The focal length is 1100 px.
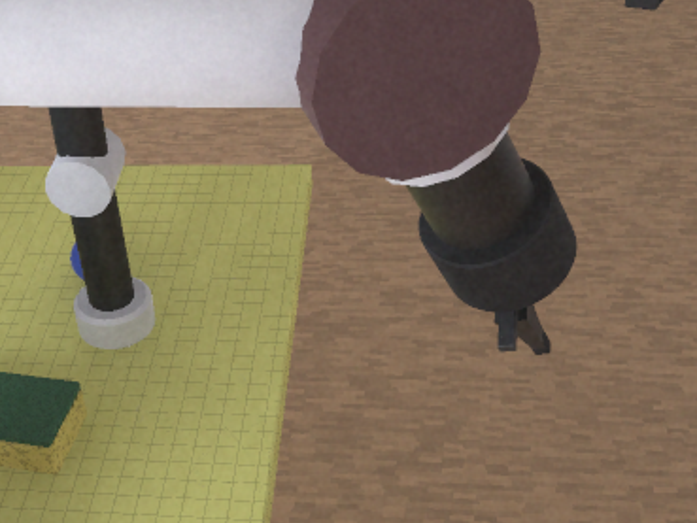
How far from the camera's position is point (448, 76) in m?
0.45

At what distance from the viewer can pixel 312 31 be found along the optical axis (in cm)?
43.5

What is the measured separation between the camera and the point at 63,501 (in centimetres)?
82.0

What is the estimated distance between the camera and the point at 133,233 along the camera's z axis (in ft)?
3.58
